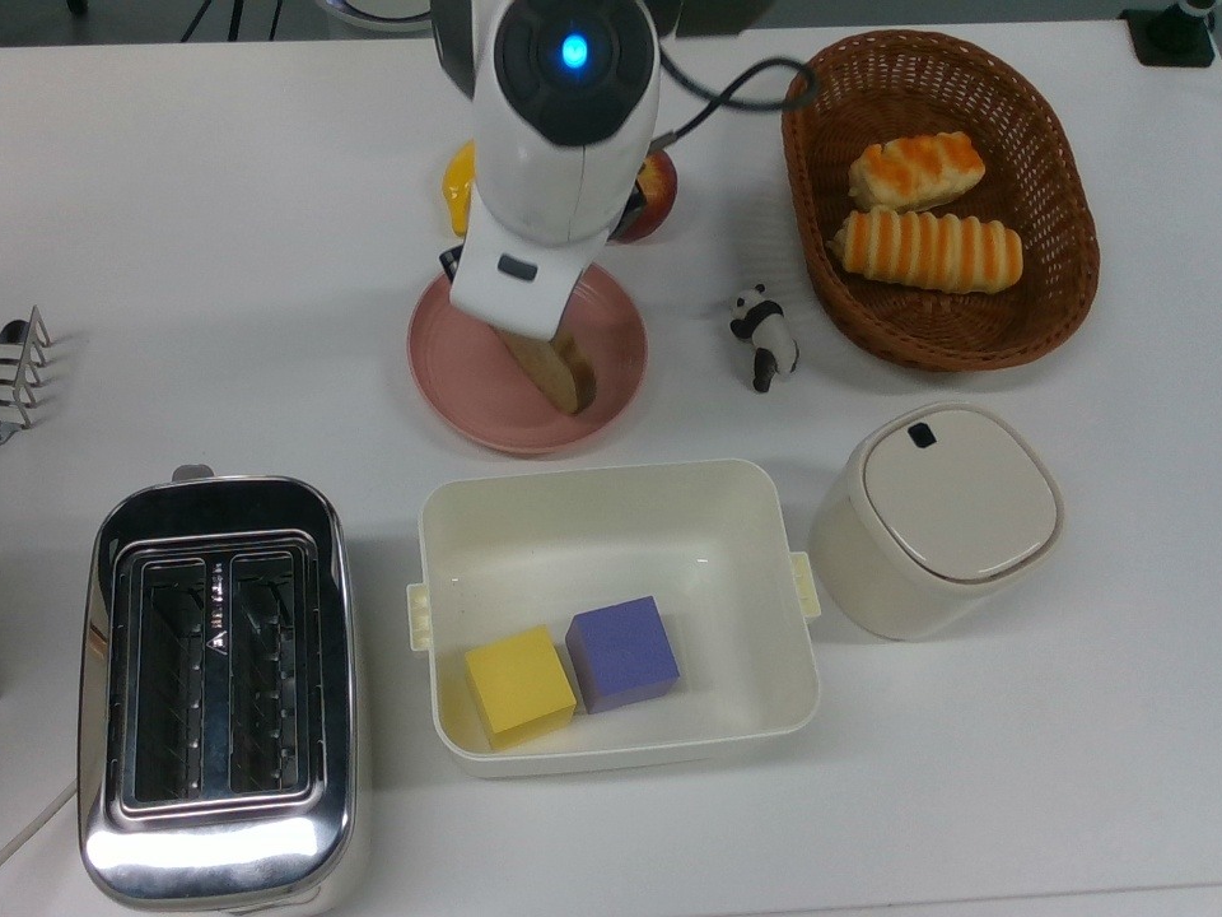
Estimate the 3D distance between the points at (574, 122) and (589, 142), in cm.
1.1
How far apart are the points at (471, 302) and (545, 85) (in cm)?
16.6
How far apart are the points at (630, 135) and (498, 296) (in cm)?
14.7
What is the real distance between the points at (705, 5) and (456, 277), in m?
0.188
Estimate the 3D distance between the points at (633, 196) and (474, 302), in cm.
17.2
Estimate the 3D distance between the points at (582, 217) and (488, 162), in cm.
6.4
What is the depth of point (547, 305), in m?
0.623
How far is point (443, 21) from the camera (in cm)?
53.9
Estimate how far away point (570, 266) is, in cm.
61.8
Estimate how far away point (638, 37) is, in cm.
48.2
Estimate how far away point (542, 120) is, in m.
0.486
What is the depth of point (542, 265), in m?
0.619
